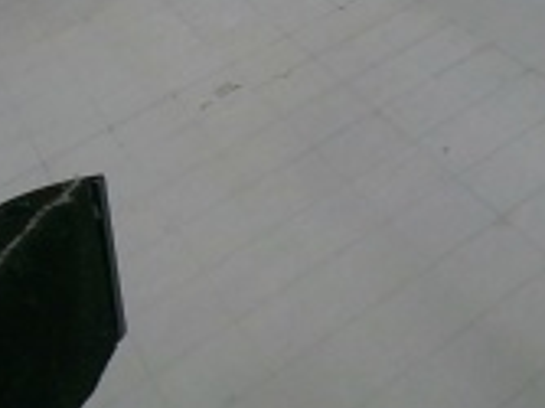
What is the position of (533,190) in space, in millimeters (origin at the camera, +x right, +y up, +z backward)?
(71, 3, -184)

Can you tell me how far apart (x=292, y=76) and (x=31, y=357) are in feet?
0.58

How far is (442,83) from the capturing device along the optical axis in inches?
8.71

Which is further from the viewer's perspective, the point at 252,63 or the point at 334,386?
the point at 252,63

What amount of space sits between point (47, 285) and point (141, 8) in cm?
23.7

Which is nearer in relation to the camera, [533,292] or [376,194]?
[533,292]

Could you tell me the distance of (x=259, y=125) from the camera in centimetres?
22.9

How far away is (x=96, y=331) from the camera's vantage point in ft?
0.30

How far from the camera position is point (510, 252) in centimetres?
17.3

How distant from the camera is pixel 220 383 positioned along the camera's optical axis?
0.561 ft

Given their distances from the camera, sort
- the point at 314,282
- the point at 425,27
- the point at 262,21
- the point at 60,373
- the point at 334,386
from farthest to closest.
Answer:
the point at 262,21 → the point at 425,27 → the point at 314,282 → the point at 334,386 → the point at 60,373

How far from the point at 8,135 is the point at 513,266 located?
0.587ft

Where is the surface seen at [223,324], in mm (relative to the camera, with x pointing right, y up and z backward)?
(-11, -30, -182)

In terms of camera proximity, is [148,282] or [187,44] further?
[187,44]

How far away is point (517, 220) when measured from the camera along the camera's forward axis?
0.18 metres

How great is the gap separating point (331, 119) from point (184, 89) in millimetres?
58

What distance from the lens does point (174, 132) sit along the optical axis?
238 millimetres

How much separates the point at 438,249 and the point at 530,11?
0.11 m

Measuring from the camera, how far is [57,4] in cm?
31.8

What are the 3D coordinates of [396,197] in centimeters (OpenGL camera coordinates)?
(3.5, 0.2, -19.5)

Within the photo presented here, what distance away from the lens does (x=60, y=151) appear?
246mm

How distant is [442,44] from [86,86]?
0.13 m

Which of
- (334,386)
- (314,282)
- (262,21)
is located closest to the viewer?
(334,386)
